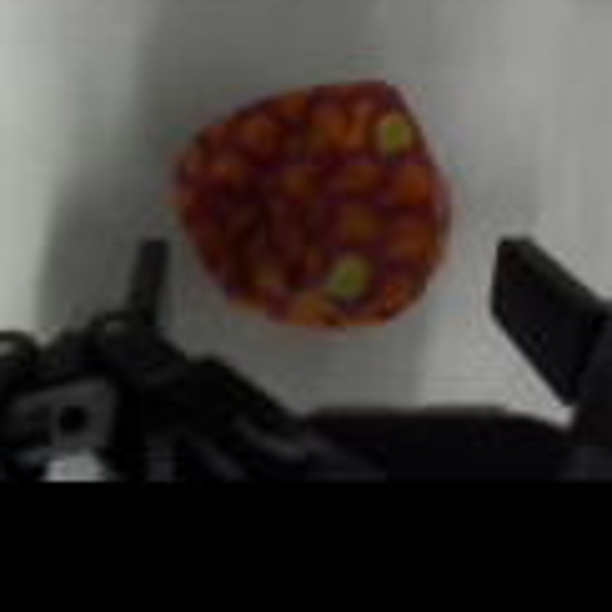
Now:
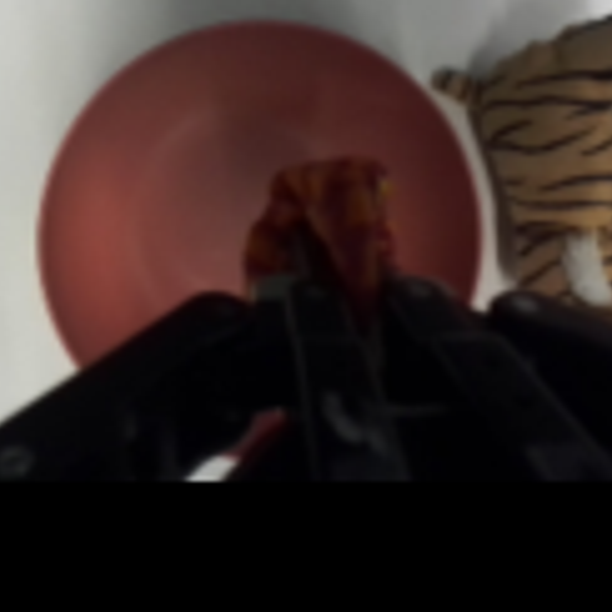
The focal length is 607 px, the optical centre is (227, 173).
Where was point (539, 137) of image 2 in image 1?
out of view
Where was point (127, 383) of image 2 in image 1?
on the gripper
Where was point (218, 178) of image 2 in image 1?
out of view
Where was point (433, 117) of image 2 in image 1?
out of view
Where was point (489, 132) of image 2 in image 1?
out of view
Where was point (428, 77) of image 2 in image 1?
out of view
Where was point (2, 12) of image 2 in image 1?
out of view
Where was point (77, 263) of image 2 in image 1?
out of view
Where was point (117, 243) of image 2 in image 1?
out of view
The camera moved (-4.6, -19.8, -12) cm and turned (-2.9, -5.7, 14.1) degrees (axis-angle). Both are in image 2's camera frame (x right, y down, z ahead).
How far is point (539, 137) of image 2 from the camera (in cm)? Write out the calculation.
Same point in image 1: out of view, so can't triangulate
Estimated depth ≈ 25.1 cm
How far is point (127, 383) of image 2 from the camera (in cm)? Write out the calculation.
Same point in image 1: it moves with the camera, so can't triangulate
Estimated depth ≈ 9.4 cm
